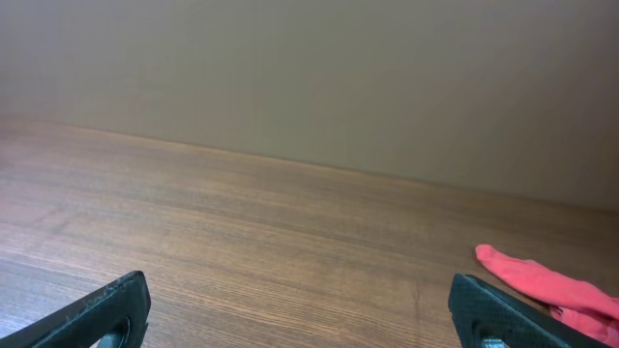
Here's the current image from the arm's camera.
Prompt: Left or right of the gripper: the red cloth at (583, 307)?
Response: right

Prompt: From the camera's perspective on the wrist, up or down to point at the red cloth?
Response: down

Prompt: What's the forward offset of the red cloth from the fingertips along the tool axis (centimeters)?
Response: about 17.2 centimetres

